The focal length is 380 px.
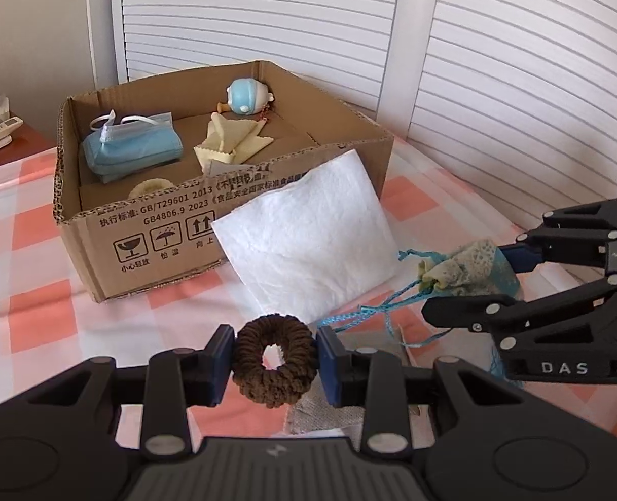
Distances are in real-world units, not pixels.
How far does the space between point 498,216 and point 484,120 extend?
5.76 inches

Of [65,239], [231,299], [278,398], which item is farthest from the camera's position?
[231,299]

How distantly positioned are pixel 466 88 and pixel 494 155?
0.308 ft

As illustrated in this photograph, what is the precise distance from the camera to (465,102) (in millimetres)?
427

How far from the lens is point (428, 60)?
424mm

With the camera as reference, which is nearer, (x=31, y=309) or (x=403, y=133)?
(x=31, y=309)

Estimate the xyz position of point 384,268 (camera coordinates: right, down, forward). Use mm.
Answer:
(55, 13, 271)

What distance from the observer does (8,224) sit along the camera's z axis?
27.8 centimetres

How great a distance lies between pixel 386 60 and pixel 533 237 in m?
0.362

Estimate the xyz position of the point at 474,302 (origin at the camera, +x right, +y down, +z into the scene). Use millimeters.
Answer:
(83, 26, 176)

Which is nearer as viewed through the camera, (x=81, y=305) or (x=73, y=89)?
(x=81, y=305)

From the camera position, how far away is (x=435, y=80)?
1.427ft

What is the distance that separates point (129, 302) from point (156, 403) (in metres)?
0.193

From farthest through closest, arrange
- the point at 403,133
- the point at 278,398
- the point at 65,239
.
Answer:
the point at 403,133
the point at 65,239
the point at 278,398

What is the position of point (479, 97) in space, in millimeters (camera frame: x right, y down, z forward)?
(218, -189, 413)

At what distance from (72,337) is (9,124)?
0.545 metres

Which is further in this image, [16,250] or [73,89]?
[73,89]

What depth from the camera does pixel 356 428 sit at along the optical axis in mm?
192

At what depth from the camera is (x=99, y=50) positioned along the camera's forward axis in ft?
2.561

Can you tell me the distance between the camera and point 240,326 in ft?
0.790

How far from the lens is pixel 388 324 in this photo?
0.254 m

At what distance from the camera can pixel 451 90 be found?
1.408 ft

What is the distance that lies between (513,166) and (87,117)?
1.720 ft
